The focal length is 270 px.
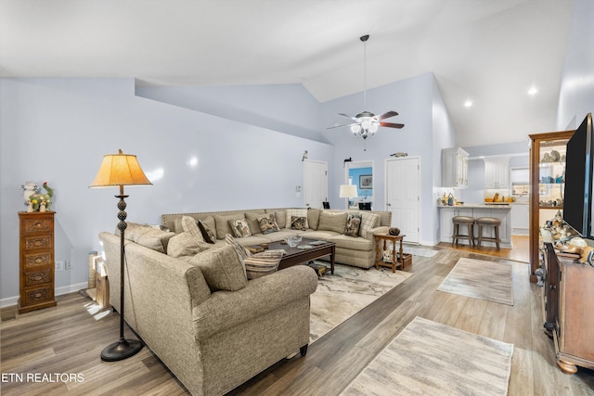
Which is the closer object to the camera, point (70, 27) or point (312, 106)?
point (70, 27)

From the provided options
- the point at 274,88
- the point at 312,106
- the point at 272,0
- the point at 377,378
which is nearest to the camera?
the point at 377,378

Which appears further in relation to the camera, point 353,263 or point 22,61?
point 353,263

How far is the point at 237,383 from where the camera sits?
1646 millimetres

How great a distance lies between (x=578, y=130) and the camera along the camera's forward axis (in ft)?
8.25

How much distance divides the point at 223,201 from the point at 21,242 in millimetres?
2836

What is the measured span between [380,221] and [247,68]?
3496mm

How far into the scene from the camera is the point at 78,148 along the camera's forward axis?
3486 millimetres

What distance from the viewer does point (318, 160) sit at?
7.62 metres

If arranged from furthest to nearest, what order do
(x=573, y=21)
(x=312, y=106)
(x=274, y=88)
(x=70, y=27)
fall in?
(x=312, y=106) → (x=274, y=88) → (x=573, y=21) → (x=70, y=27)

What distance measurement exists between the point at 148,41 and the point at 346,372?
11.7 ft

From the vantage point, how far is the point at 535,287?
12.0ft

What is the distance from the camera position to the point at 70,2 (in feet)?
6.20

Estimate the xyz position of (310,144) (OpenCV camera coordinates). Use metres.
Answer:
(0.37, -1.48, 7.32)

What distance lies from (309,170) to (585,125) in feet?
18.0

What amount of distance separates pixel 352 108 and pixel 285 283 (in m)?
6.87

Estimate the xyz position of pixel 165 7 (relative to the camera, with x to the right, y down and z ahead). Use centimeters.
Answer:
(-112, -162, 226)

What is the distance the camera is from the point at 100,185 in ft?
6.73

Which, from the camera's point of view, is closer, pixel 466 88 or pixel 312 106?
pixel 466 88

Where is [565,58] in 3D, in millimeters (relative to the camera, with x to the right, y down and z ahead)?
(4820, -2497, 4777)

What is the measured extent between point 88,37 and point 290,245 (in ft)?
10.2

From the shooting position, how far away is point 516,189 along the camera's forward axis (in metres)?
8.93

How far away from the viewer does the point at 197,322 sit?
1408 millimetres
